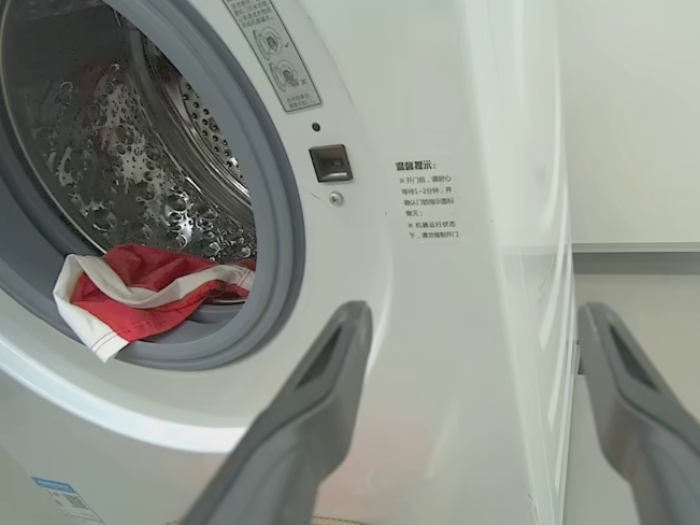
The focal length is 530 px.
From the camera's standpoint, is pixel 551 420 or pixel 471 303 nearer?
pixel 471 303

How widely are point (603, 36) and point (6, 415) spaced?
0.76 meters

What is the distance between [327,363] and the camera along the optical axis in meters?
0.09

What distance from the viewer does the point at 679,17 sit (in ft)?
1.93

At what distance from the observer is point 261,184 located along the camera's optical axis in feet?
0.96

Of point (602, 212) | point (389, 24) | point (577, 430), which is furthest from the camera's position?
point (602, 212)

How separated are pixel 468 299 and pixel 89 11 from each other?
0.39 meters

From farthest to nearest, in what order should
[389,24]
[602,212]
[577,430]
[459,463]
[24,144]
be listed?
[602,212] → [577,430] → [24,144] → [459,463] → [389,24]

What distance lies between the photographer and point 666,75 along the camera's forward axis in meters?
0.63

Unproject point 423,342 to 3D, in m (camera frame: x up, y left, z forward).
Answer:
(-0.045, -0.040, 0.290)

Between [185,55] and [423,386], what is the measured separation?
211 mm

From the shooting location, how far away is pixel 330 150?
10.57 inches

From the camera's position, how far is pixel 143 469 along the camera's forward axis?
481 millimetres

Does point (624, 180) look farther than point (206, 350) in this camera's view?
Yes

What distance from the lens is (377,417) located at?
338mm

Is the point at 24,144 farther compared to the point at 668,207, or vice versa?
the point at 668,207

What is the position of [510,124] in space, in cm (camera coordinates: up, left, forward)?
(6.9, -7.9, 25.7)

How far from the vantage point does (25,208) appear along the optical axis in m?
0.45

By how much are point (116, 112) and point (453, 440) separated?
408 millimetres

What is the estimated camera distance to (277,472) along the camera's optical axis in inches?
2.66

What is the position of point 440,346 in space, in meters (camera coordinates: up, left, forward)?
(-0.047, -0.049, 0.288)

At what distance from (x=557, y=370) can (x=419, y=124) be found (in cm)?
31.0

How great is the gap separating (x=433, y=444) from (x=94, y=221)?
1.086 ft
